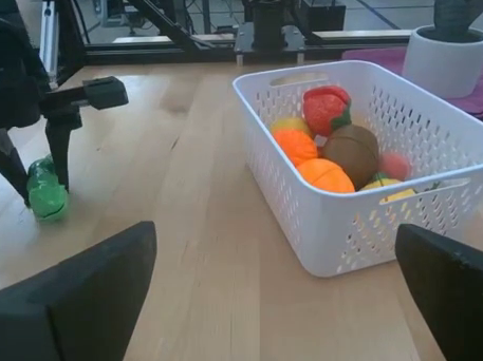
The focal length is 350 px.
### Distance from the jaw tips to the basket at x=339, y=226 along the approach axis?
9.0 centimeters

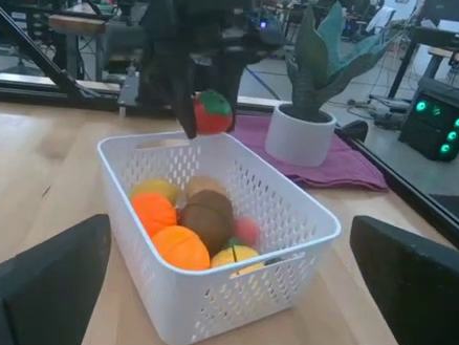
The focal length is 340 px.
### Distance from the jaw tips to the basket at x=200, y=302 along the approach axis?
8.3 centimeters

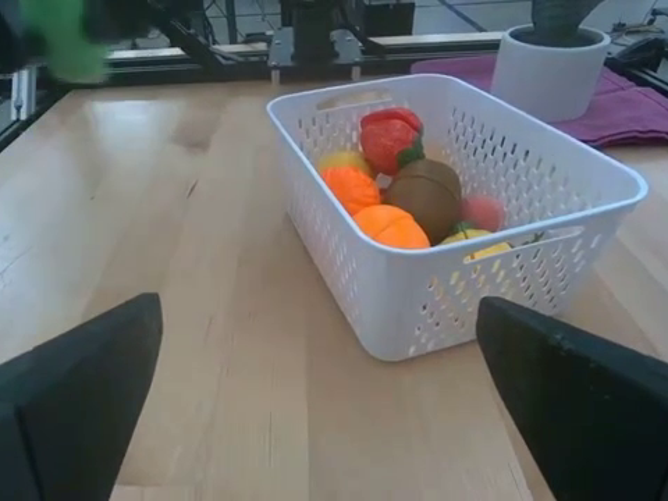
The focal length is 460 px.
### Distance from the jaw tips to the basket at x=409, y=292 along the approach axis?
9.0 centimeters

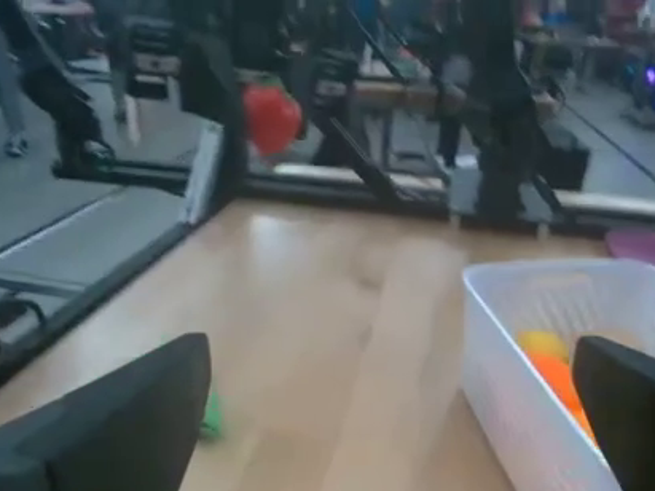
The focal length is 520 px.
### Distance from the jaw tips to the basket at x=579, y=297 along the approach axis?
24.2 centimeters

